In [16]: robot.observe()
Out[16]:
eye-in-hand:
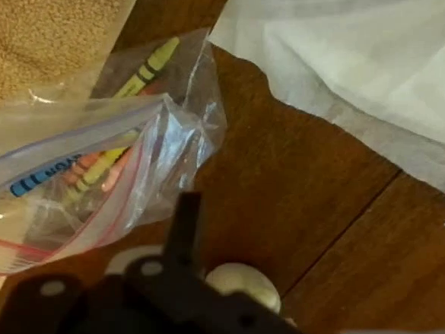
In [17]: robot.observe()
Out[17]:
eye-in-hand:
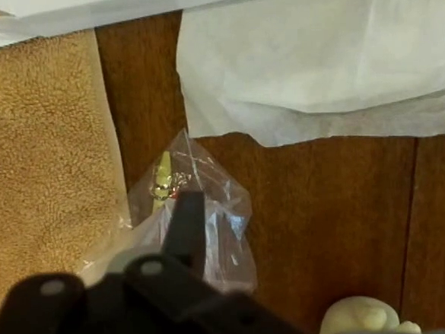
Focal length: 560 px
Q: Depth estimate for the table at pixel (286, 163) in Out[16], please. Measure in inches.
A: 12.0
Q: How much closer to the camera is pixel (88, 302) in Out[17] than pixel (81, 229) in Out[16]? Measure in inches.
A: 5.2
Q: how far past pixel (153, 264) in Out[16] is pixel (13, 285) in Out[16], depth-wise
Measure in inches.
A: 9.4
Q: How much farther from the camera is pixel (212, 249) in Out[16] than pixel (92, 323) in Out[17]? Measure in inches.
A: 8.9
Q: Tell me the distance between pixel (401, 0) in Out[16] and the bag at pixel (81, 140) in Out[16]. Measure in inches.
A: 6.1
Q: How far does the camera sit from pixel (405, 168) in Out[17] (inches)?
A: 12.3
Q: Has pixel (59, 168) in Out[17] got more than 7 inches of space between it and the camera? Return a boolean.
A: True
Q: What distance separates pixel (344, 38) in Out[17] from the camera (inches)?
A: 10.7
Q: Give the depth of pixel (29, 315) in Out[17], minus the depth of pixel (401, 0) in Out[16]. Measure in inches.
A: -5.5
